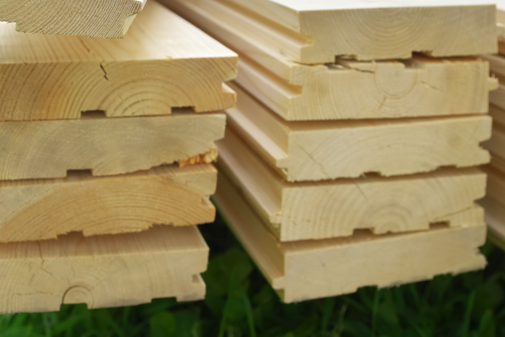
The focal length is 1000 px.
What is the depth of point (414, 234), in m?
0.73
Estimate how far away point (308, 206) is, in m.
0.71
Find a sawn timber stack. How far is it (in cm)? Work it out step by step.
Location: (89, 164)
Opposite edges: (11, 311), (170, 12)
Apparent span = √((170 − 11)² + (311 − 12)²) = 339 px
Actual span ≈ 23.6 cm
Distance from the camera = focal length × actual span ÷ apparent span = 1000 × 23.6 ÷ 339 = 69.6 cm
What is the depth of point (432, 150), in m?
0.73
